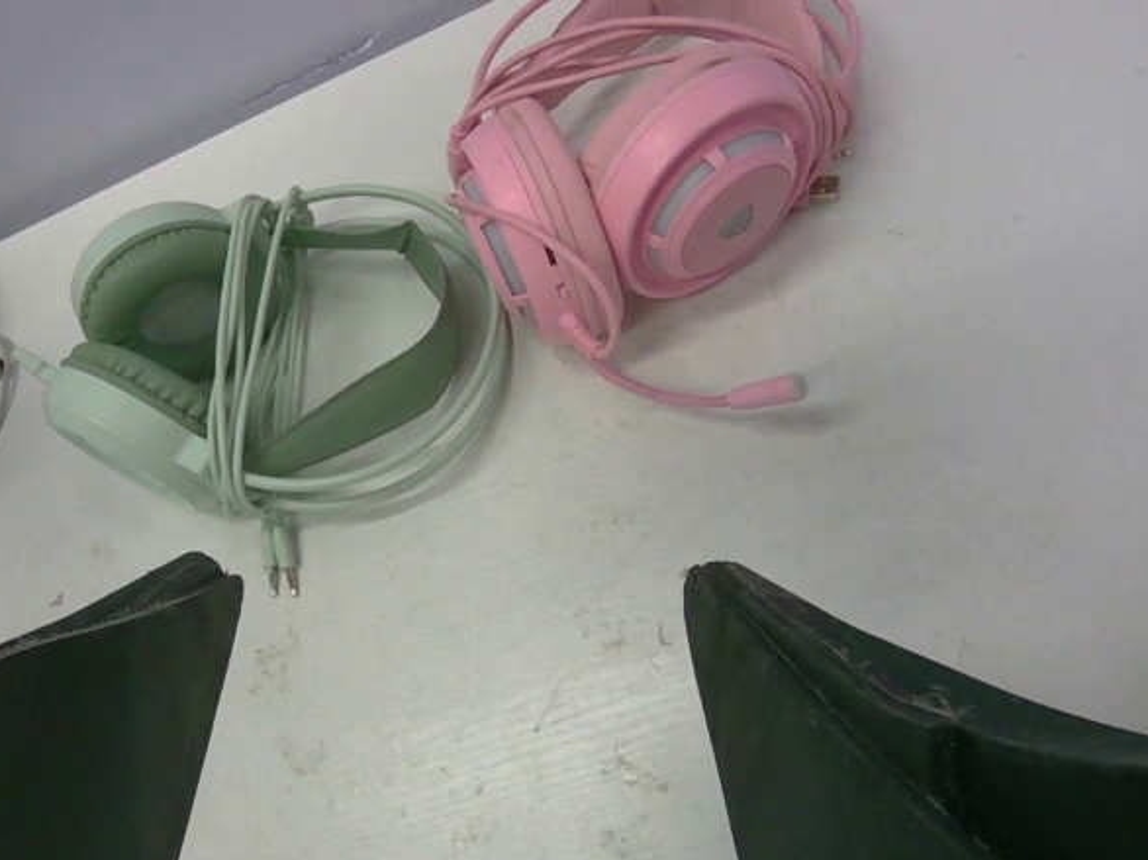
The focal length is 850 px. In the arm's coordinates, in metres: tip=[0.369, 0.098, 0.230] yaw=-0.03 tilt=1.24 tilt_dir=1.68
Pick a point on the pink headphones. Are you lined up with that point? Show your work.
Pink headphones: at (643, 216)
Spot straight below the gripper: (667, 688)
Error right in the image: about 0.017 m, ignoring height (the point only appears left of the landing spot because of the viewpoint)
Error up in the image: about 0.170 m
Image right, in the arm's axes = (cos(yaw), sin(yaw)) = (cos(-0.03), sin(-0.03)) = (1.000, -0.030)
Image up, in the arm's axes = (-sin(yaw), cos(yaw)) = (0.030, 1.000)
Move = error right * image right + error up * image up = 0.017 * (1.000, -0.030) + 0.170 * (0.030, 1.000) = (0.022, 0.169) m
Goal = tip + move = (0.369, 0.098) + (0.022, 0.169) = (0.391, 0.267) m
Length of the move = sqrt(0.022^2 + 0.169^2) = 0.170 m
Lined up (within 0.02 m)? 0.170 >= 0.02, so no
